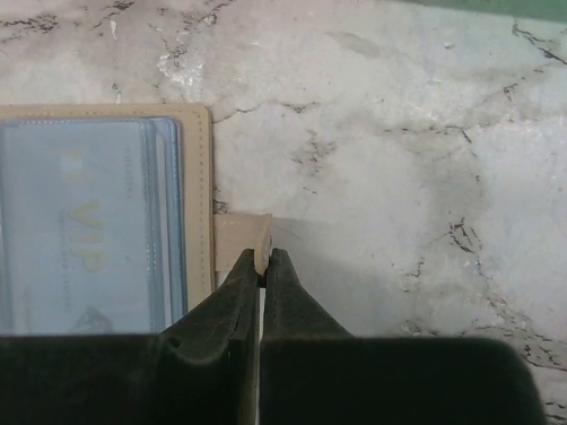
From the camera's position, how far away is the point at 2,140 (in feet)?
0.54

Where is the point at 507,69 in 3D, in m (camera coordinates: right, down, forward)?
(0.077, -0.049, 0.150)

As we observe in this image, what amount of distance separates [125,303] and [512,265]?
14.3 cm

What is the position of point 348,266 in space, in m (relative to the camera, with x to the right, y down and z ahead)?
(0.024, 0.020, 0.164)

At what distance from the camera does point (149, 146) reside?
0.528 ft

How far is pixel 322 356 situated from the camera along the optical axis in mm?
33

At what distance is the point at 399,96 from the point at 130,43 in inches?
3.91

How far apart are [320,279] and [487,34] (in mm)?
104

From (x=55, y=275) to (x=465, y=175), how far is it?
156 millimetres

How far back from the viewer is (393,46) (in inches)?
6.00

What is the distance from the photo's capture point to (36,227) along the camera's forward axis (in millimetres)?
167

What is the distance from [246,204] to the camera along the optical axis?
164 mm

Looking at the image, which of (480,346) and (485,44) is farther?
(485,44)

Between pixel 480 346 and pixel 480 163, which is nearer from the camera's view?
pixel 480 346

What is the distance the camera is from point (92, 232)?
6.51 inches

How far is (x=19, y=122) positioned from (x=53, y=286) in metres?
0.06

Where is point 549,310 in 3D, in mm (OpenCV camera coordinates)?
(96, 35, 159)

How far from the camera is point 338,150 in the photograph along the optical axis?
15.9cm

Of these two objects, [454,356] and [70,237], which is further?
[70,237]

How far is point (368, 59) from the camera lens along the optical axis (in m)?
0.15

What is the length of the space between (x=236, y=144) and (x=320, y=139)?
30 millimetres
